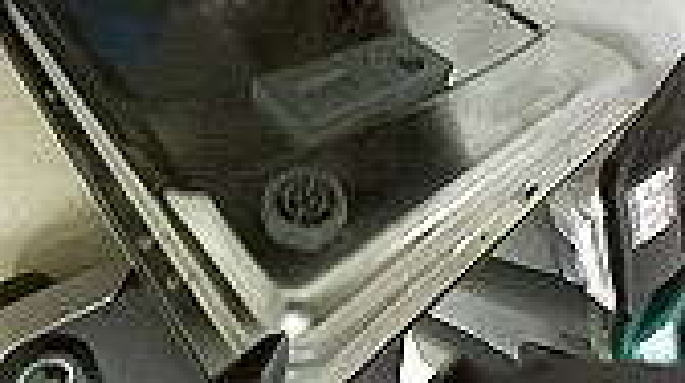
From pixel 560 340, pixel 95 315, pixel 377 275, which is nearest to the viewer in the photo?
pixel 377 275

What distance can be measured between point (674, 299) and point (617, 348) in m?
0.112

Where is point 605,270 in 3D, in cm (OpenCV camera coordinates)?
(38.4, 11.6, 53.9)

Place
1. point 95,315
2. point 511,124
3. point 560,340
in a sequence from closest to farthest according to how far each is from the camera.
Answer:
point 511,124 < point 95,315 < point 560,340

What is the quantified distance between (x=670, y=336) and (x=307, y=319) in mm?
668

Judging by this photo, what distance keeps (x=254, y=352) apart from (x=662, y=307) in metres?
0.689

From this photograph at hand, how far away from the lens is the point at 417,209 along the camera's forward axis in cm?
23.2

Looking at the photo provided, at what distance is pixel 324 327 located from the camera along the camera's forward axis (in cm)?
18.4

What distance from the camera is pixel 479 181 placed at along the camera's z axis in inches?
10.05

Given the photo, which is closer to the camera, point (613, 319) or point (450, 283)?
point (450, 283)

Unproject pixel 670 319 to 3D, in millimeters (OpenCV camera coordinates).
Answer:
(495, 194, 556)

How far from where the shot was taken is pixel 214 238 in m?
0.198

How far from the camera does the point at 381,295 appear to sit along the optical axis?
206mm

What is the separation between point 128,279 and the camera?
0.504m

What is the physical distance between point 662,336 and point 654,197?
0.764 feet

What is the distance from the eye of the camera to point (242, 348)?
181 millimetres

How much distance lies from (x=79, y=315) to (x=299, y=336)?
419 mm

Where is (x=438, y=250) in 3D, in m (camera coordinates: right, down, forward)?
(0.060, 0.037, 0.232)

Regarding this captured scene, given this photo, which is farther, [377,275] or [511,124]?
[511,124]

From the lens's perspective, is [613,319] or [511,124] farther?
[613,319]

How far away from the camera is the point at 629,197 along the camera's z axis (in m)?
0.476

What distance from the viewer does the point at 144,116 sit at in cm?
24.8

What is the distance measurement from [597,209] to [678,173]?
0.130 metres
